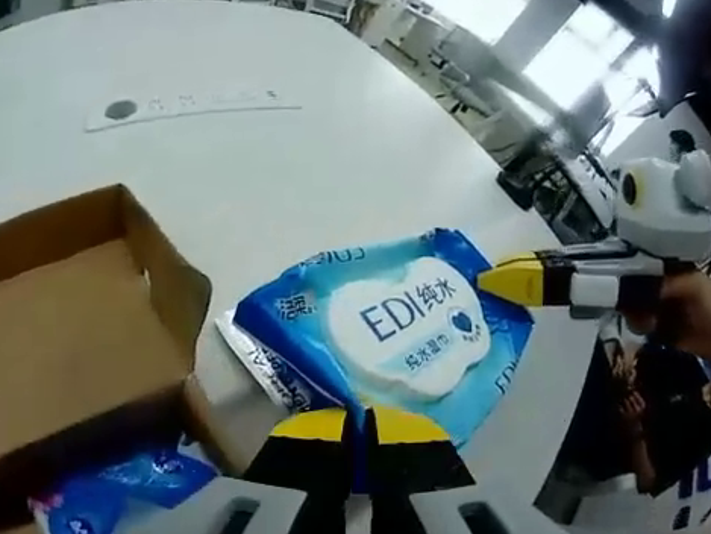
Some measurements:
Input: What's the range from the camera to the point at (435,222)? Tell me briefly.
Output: Its depth is about 39.8cm.
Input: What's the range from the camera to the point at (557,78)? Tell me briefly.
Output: Its depth is about 292.5cm.
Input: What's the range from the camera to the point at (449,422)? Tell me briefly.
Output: Its depth is about 12.7cm.
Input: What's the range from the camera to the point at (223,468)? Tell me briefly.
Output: Its depth is about 11.0cm.
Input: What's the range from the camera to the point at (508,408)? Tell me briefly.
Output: Its depth is about 28.5cm.
